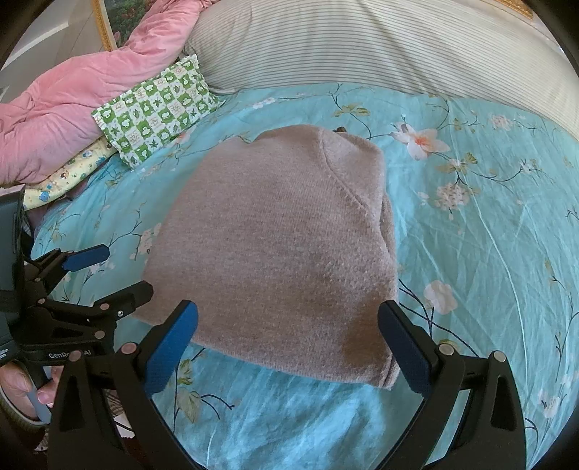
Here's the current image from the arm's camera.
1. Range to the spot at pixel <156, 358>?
0.063 m
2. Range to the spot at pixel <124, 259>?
0.269 m
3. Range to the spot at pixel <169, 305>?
0.162 m
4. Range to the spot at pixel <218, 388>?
0.152 m
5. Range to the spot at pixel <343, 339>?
0.130 m
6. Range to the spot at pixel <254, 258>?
0.167 m
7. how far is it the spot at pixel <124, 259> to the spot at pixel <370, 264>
0.325 m
